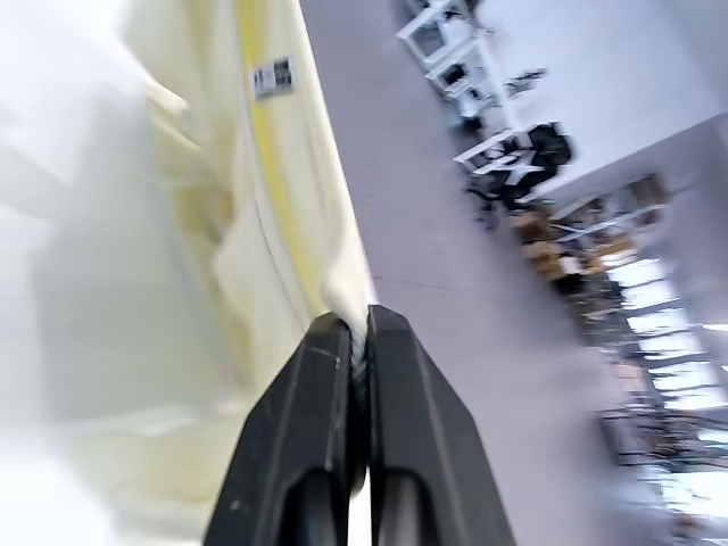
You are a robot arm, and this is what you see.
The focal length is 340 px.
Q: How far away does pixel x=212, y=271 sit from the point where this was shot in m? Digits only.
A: 0.272
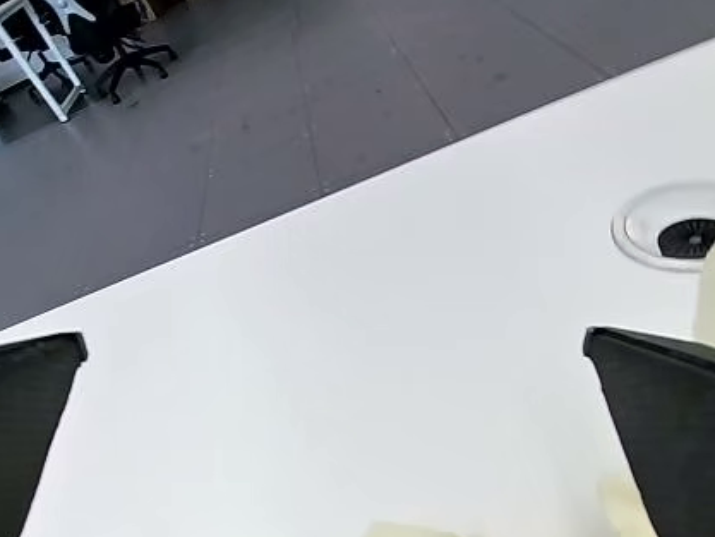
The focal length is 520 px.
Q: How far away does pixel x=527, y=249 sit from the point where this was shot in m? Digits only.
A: 0.279
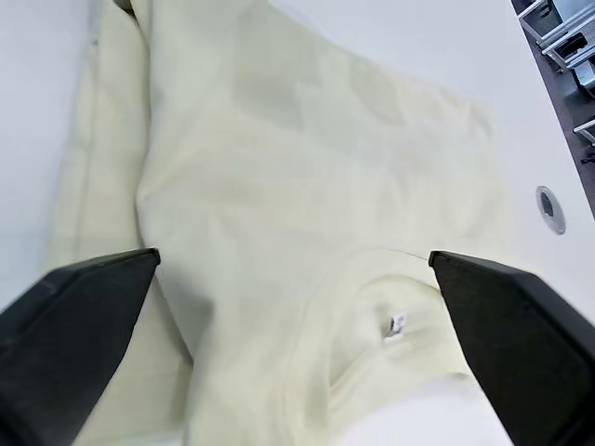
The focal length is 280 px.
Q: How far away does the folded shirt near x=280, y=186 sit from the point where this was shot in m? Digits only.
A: 0.149
